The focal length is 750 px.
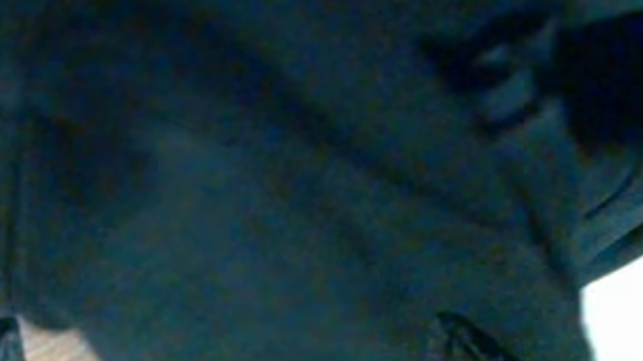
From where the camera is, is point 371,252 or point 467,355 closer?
point 467,355

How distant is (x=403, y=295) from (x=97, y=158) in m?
0.083

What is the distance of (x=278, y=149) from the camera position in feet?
0.568

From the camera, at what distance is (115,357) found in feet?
0.604

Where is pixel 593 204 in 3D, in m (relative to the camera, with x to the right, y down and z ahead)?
(0.076, 0.006, 0.221)

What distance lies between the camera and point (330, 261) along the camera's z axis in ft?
0.608

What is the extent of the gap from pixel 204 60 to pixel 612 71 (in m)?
0.121

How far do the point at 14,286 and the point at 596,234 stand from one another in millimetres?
162

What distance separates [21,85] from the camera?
15.9 centimetres

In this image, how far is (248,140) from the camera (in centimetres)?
17.0

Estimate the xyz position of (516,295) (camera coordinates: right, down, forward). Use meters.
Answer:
(0.049, 0.029, 0.201)

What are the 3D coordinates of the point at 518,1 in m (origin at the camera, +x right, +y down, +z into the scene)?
(0.052, -0.048, 0.201)

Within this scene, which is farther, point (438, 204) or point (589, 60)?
point (589, 60)

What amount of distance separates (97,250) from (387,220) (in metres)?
0.070

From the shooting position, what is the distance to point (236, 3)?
0.544 ft

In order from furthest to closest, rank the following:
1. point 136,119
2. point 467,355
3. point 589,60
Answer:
point 589,60
point 136,119
point 467,355

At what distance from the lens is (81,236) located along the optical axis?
6.71 inches

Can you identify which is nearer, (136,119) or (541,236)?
(136,119)

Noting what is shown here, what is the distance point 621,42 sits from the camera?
8.53 inches

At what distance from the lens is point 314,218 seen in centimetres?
18.1

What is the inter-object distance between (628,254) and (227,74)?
0.476 feet

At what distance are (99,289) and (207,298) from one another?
26mm

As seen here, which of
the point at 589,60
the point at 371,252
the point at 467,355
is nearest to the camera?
the point at 467,355
